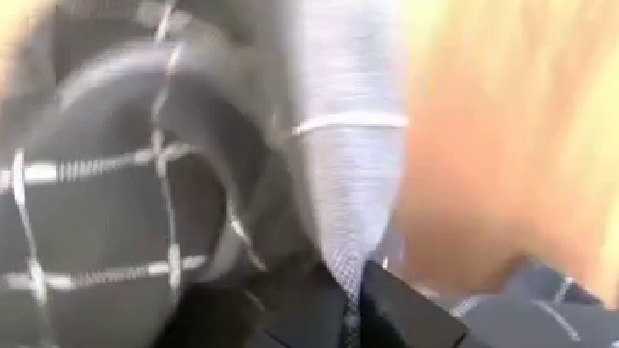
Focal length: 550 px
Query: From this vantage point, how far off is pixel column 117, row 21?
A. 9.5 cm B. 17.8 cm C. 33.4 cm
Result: B.
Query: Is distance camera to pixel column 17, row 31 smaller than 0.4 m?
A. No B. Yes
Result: B.
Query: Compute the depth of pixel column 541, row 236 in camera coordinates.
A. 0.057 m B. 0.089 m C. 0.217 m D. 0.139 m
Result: C.
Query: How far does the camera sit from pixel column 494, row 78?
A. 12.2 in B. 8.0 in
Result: B.
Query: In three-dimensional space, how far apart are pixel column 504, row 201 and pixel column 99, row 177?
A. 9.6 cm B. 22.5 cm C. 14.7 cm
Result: C.
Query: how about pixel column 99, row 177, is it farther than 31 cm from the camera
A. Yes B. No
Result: B.
